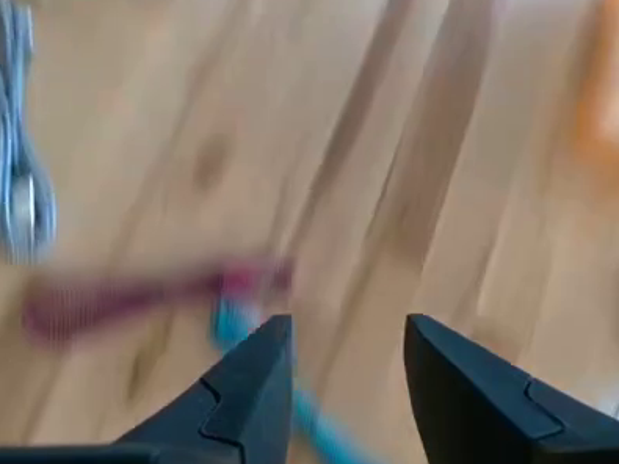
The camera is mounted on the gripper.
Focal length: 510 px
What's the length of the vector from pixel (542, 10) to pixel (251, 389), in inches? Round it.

Roughly 17 in.

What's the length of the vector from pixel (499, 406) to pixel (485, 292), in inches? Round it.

Roughly 12 in.

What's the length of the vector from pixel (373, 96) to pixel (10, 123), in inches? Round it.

Roughly 9 in.

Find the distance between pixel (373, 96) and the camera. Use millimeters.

Roughly 358 mm.

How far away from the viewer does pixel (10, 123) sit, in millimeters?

Roughly 287 mm.

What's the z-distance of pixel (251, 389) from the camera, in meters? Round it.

Roughly 0.07 m.

